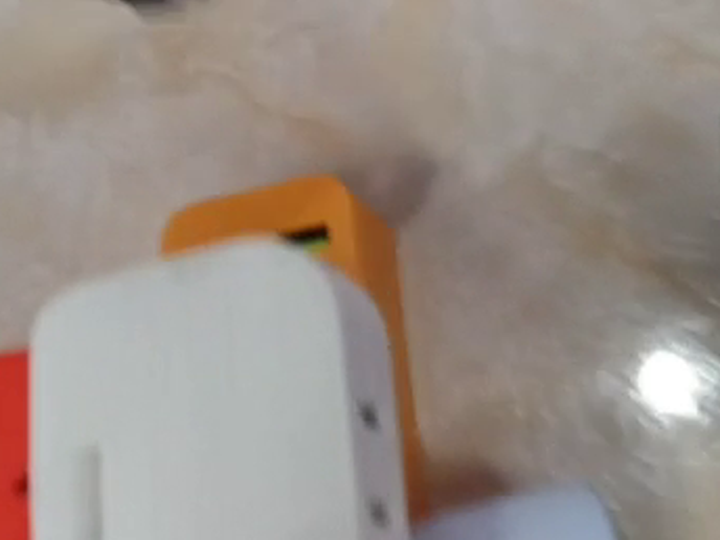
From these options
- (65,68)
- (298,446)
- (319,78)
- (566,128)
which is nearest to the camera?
(298,446)

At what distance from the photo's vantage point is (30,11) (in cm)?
32.5

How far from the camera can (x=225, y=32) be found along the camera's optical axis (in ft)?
0.977

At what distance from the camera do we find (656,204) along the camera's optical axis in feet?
0.801

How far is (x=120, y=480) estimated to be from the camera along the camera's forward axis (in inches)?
5.74

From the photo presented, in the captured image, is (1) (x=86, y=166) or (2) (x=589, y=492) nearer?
(2) (x=589, y=492)

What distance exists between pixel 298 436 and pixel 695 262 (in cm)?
13.3

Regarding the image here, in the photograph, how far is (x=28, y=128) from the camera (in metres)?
0.312

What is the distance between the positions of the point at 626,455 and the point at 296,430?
11.6 centimetres

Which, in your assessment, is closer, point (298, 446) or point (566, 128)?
point (298, 446)

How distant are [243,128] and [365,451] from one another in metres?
0.164

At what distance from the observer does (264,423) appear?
140 mm

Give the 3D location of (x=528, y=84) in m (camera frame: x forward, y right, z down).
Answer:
(0.263, 0.042, -0.046)

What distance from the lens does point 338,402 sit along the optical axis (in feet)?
0.451

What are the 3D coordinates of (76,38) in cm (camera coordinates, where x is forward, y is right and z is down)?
(31.6, -8.7, -7.1)

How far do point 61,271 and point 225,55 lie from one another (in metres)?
0.076

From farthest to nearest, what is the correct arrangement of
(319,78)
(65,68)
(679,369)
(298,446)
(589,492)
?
(65,68) → (319,78) → (679,369) → (589,492) → (298,446)

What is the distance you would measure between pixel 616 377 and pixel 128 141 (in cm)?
15.1

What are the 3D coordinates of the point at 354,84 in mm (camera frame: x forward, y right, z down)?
(279, -1, -49)

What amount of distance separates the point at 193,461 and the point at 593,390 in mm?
121

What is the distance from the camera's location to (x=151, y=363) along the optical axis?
148 mm

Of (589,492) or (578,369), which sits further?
(578,369)

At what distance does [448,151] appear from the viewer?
0.265 m
